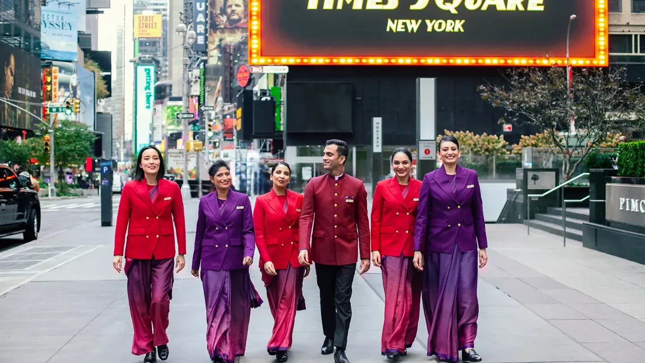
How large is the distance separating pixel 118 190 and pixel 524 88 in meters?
40.9

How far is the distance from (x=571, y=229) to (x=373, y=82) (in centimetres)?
2686

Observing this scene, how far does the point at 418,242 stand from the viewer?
21.7 feet

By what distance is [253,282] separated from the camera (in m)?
11.8

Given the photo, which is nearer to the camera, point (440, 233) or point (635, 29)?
point (440, 233)

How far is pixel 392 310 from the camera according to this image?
666cm

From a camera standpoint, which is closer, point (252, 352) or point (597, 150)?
point (252, 352)

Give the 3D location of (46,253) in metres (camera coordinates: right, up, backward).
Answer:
(-5.75, -1.51, -16.13)

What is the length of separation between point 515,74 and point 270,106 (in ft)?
57.8

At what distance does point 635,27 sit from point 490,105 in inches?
417

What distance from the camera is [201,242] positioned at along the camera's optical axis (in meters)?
6.64

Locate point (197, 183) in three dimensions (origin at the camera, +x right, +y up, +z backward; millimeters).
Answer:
(-8280, -105, -51403)

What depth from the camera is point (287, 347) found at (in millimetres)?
6647

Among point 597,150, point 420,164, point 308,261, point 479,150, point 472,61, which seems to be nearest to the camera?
point 308,261

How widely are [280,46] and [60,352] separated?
114 ft

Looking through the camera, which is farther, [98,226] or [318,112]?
[318,112]

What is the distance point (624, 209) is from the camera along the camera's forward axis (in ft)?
46.1

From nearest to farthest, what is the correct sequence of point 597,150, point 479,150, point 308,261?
1. point 308,261
2. point 597,150
3. point 479,150

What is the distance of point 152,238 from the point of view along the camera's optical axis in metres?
6.64

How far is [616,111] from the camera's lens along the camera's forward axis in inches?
1047

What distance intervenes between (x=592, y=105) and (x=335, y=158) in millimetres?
21299

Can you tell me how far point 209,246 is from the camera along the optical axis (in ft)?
21.6

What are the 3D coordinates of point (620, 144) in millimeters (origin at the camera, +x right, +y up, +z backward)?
(5564, 685, -14361)
